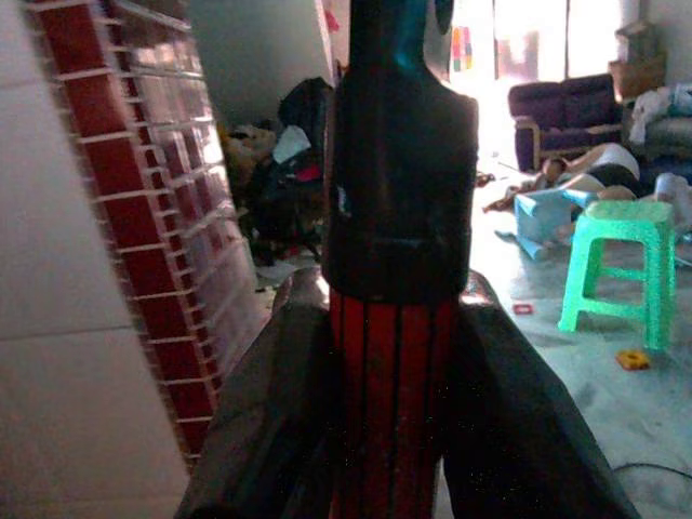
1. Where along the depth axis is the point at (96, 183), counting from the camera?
Around 365 mm.
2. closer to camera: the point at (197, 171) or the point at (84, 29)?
The point at (84, 29).
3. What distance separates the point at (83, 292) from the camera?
Around 409 mm.
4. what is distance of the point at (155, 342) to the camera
Around 428 mm.
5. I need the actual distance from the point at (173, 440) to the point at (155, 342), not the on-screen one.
Around 127 mm.
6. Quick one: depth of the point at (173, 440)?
Around 477 mm.
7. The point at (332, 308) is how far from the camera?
Around 68 mm.
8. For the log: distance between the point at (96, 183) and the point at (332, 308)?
Around 370 mm.
